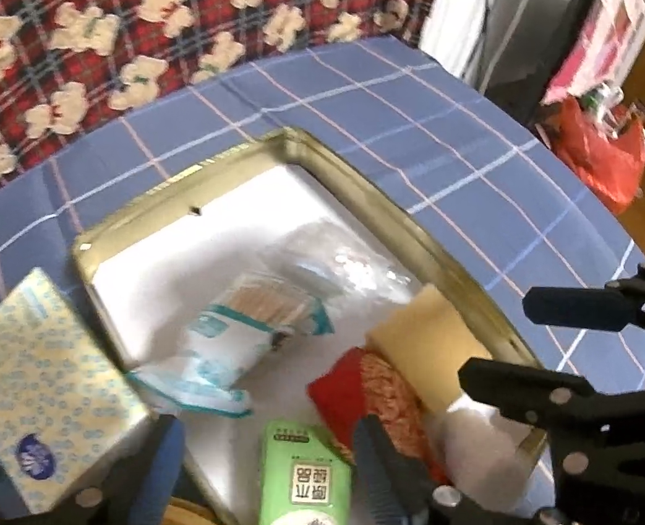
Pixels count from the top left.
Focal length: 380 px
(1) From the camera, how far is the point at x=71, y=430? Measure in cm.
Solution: The depth is 14.3 cm.
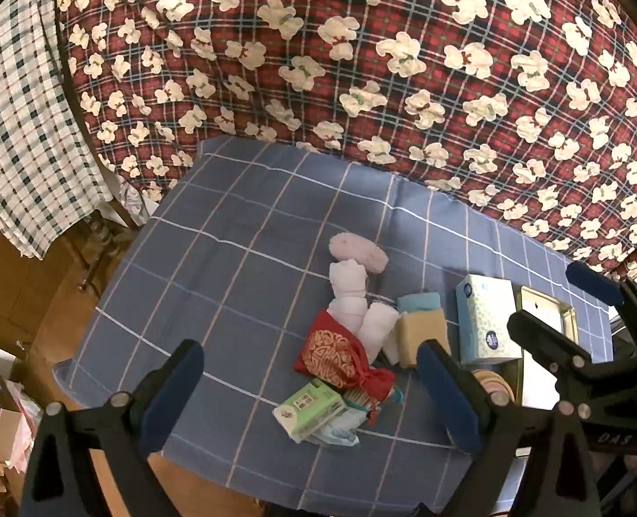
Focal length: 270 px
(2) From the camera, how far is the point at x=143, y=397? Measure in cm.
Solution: The depth is 6.4 cm.
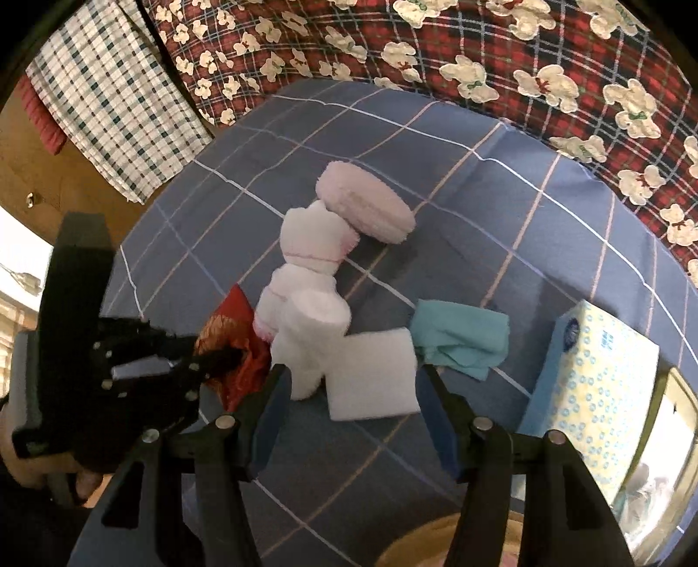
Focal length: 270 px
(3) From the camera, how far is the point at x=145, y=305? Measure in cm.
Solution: The depth is 24.3 cm.
